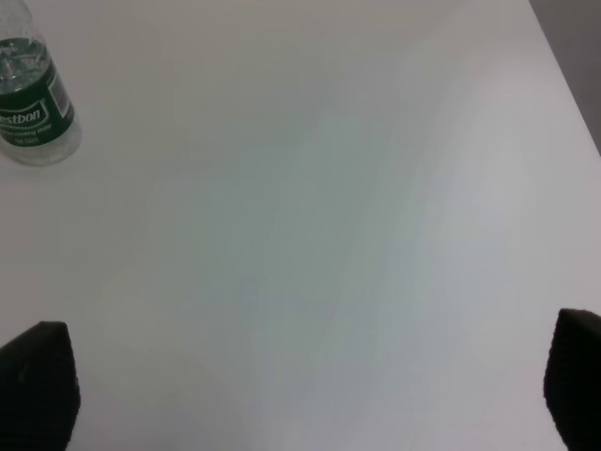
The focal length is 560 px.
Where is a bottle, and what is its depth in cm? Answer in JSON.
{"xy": [30, 102], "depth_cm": 34.3}
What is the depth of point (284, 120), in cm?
44.7
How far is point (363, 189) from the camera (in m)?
0.42
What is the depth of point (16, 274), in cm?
35.5
